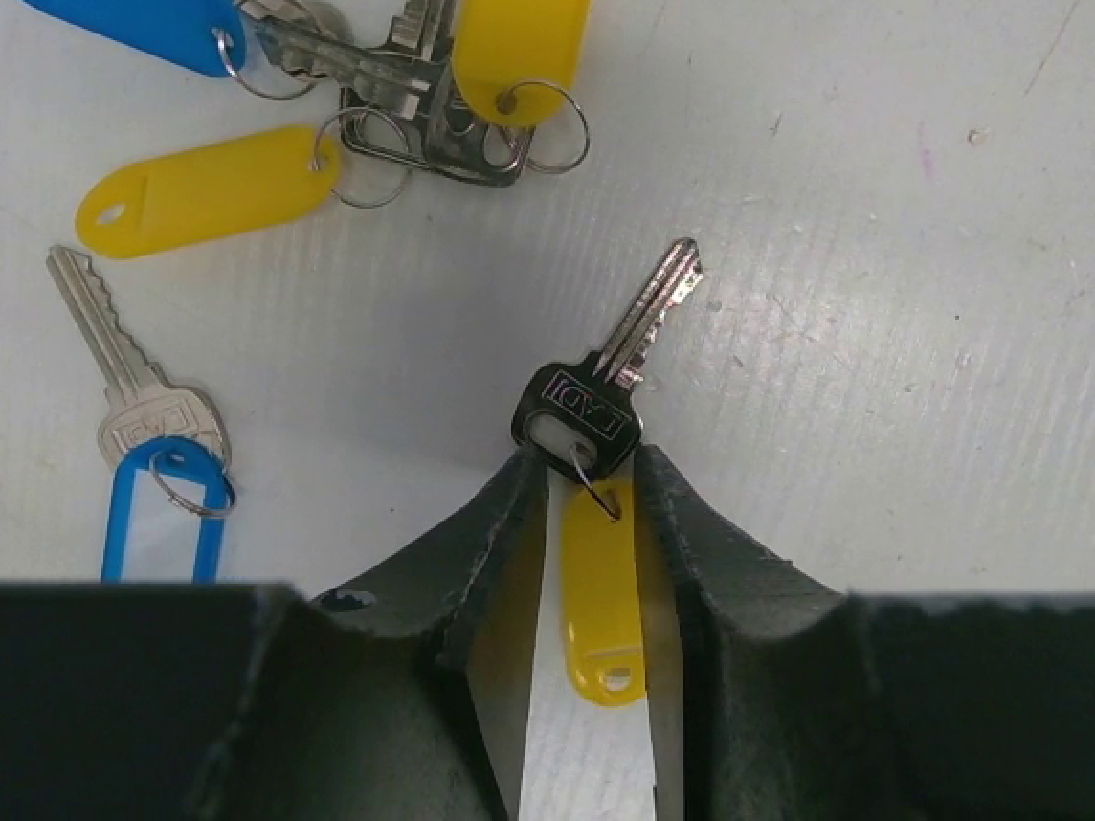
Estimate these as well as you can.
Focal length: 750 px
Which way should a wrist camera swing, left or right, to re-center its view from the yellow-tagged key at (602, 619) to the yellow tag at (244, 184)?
left
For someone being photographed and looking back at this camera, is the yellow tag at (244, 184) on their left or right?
right
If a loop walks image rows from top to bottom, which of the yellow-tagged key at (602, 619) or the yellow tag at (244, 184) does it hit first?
the yellow tag
